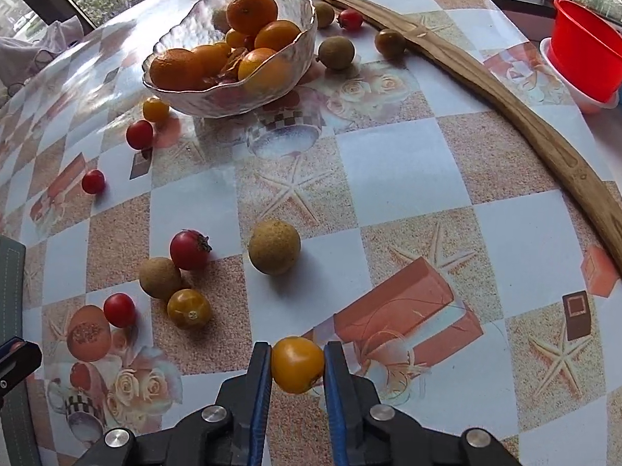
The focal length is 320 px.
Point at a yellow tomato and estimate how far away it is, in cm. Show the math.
Location: (297, 365)
Opposite edges: (297, 336), (297, 394)
Span in pixels = 394 − 336 = 58 px
Real span ≈ 2.1 cm
Depth = focal length × real span / span in pixels = 320 × 2.1 / 58 = 11.6 cm
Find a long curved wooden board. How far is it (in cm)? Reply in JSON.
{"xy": [512, 99], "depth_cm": 15.0}
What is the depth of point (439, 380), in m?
0.139
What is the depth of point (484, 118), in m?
0.163
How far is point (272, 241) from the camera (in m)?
0.151
